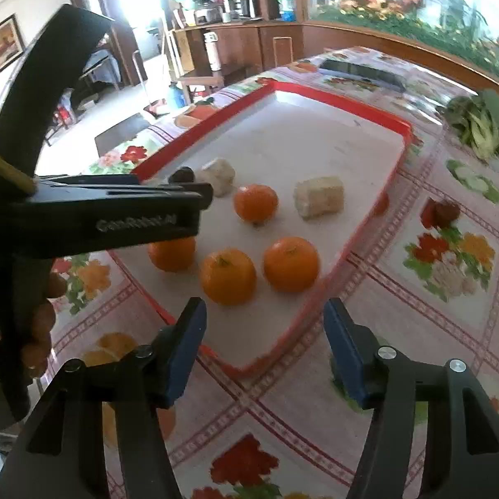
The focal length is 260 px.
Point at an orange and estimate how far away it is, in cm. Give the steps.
Location: (292, 258)
Edge pixels: (263, 264), (319, 264)
Span in the image = 319 − 263 = 56 px
Physical span ≈ 3.5 cm
Depth = focal length × physical span / span in the image = 260 × 3.5 / 56 = 16.2 cm
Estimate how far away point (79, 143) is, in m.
2.001
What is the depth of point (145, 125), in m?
0.909
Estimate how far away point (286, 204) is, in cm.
21.3
